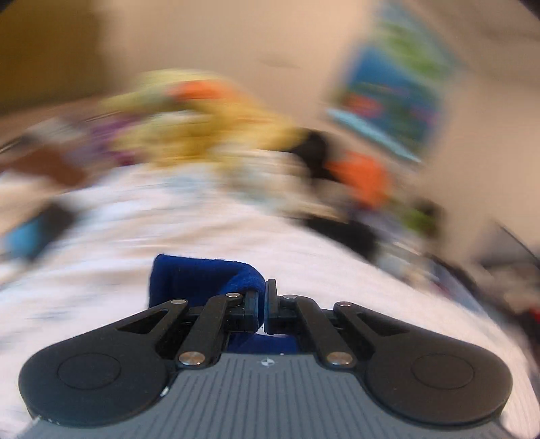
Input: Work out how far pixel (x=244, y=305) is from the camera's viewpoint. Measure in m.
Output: 0.11 m.
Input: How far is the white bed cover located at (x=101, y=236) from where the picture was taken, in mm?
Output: The white bed cover located at (x=101, y=236) sits about 302 mm away.
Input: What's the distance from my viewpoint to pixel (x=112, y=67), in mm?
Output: Its depth is about 1213 mm.
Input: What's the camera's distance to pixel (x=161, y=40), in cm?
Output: I'd estimate 143 cm.
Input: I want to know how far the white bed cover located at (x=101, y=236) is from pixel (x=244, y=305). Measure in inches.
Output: Somewhere around 12 in.
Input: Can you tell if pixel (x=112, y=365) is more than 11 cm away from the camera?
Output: Nope
